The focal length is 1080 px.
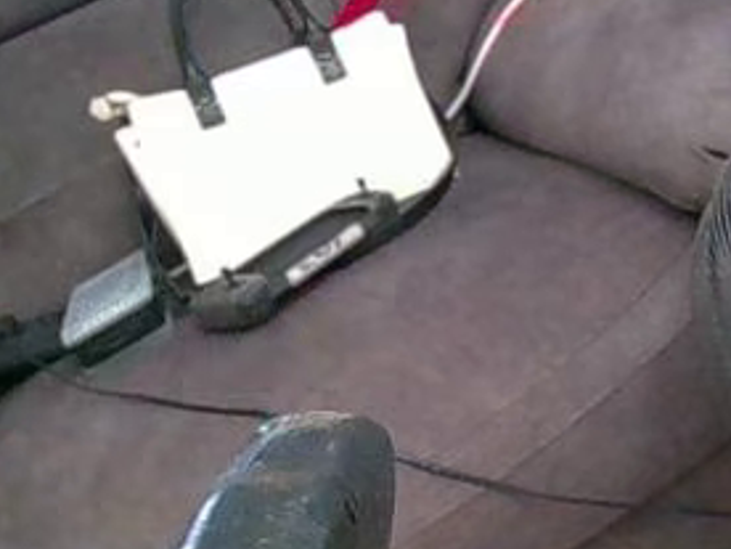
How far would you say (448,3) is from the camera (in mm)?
1205

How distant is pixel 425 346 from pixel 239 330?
17.6cm

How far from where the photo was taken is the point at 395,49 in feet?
3.570

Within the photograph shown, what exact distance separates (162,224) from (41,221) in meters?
0.139

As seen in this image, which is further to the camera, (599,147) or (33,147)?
(33,147)

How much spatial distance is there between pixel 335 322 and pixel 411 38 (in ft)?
1.374

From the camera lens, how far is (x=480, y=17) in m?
1.218

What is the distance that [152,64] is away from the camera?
1174mm

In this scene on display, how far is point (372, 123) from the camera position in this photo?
3.505 ft

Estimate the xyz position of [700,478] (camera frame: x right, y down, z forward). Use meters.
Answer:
(0.286, 0.174, 0.890)

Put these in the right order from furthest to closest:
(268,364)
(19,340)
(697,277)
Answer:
(19,340) → (268,364) → (697,277)

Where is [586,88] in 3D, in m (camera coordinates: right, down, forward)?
(0.197, -0.166, 0.967)

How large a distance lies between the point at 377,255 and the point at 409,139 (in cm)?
16.1

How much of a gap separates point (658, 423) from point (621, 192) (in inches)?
8.07

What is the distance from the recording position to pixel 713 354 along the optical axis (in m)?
0.729

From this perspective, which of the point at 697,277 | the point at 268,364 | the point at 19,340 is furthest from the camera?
the point at 19,340

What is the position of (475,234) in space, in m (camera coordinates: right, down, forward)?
(0.095, -0.034, 0.936)

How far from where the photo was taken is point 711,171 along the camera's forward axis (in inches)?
31.67

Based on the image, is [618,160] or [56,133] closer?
[618,160]

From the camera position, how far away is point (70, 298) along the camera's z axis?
1.151 meters

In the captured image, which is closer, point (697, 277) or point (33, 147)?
point (697, 277)

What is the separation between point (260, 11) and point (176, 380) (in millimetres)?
442

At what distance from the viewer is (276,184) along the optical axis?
104.6cm
